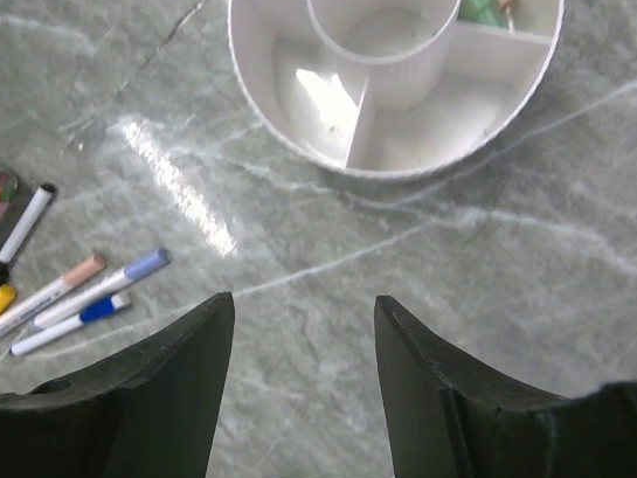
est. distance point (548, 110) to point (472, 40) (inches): 4
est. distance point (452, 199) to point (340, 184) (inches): 3
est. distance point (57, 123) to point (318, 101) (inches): 8
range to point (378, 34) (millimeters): 296
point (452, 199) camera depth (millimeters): 297
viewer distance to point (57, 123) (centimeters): 34
